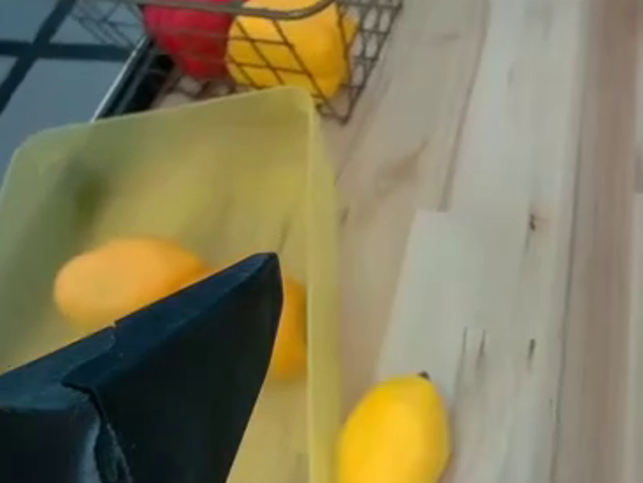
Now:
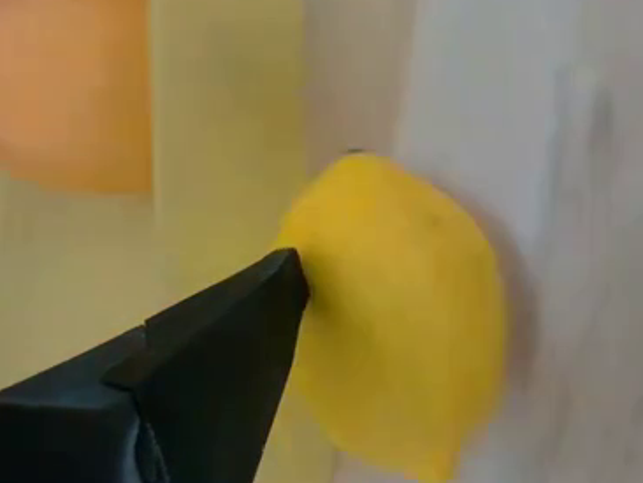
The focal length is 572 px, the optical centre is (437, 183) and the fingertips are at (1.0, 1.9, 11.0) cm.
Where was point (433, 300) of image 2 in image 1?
[421, 447]
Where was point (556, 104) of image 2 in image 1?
[459, 344]
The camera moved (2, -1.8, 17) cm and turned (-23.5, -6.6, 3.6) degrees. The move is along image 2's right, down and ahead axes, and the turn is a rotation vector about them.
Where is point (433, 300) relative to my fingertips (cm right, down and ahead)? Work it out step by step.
Same point in image 1: (421, 447)
Lens distortion: small
With the camera's turn undone = (421, 447) rotated by (23.5, 6.6, -3.6) degrees = (494, 195)
Disparity in y = 195 - 300 = -105 px
Pixels from centre = 195 - 183 = 12 px
Depth = (focal length * move down - pixels from centre * move ahead) / disparity = (572 * (-1.8) - 12 * 17) / (-105) = (-1029.6 - 204) / (-105) = -1233.6 / (-105) = 11.7 cm
Right of the camera = (x - centre x) * depth / focal length = (433 - 437) * 11.7 / 572 = -0.1 cm
Down from the camera = (y - centre y) * depth / focal length = (300 - 183) * 11.7 / 572 = 2.4 cm
From the fingertips = (right, down, depth) - fingertips = (-0.1, 2.4, 11.7) - (1.0, 1.9, 11.0) = (-1.1, 0.5, 0.7) cm
Between the fingers? maybe
